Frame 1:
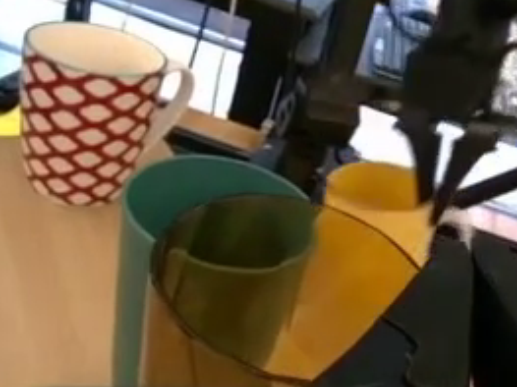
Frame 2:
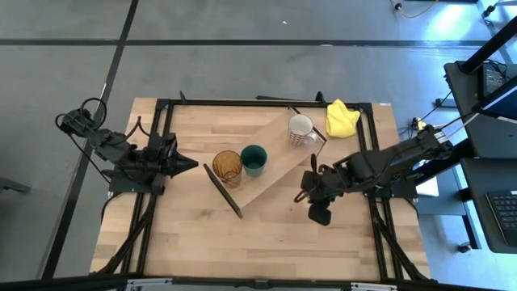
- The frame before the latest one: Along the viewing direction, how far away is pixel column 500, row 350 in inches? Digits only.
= 3.2
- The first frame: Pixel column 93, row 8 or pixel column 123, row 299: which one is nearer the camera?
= pixel column 123, row 299
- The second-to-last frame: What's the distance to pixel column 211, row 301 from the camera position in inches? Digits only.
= 9.8
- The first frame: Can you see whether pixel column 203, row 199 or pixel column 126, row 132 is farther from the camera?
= pixel column 126, row 132
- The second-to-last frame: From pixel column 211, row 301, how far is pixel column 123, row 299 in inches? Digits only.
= 2.7
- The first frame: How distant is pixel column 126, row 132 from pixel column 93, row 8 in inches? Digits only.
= 82.4
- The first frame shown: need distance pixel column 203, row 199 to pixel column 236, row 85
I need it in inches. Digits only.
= 34.7
